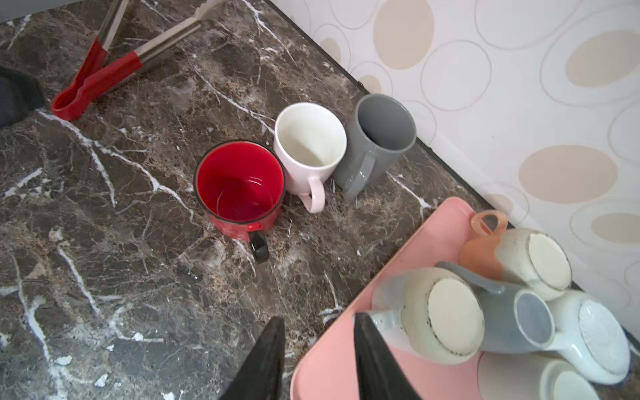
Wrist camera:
the grey mug at pixel (518, 318) sideways distance from gripper (centimetres; positive means right) = +20.6
Wrist image vertical direction from the gripper's centerline for the pink tray at pixel (325, 378) = down
sideways offset of the cream mug at pixel (427, 317) from fingertips (centimetres; use signs: + is right) = +10.5
